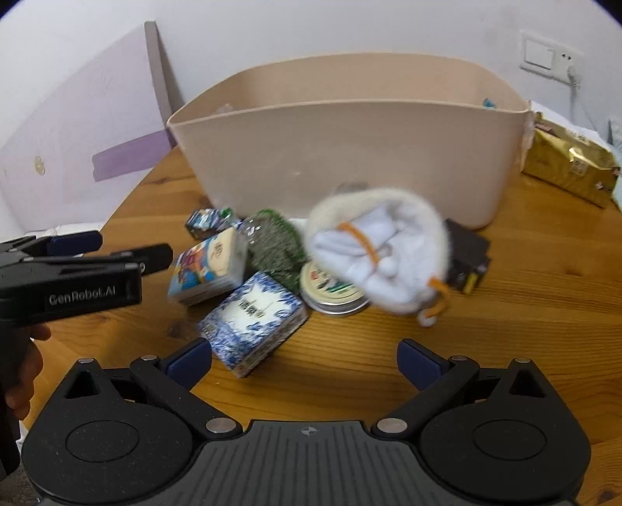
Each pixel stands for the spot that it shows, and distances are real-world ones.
Q1. Please estimate how far the spot at pixel x=317, y=208 lies from the spot at pixel x=501, y=232. Use a full sentence.
A1. The actual distance between the spot at pixel x=317, y=208 and the spot at pixel x=501, y=232 is close to 173 mm.

Q2. For my depth test, please say which of the spot at pixel x=414, y=58 and the spot at pixel x=172, y=345 is the farther object. Use a full sentence.
A2. Of the spot at pixel x=414, y=58 and the spot at pixel x=172, y=345, the camera is farther from the spot at pixel x=414, y=58.

Q3. Could you tell me how far apart the spot at pixel x=411, y=310 and the spot at pixel x=250, y=43 really are? Use a full sentence.
A3. The distance of the spot at pixel x=411, y=310 from the spot at pixel x=250, y=43 is about 625 mm.

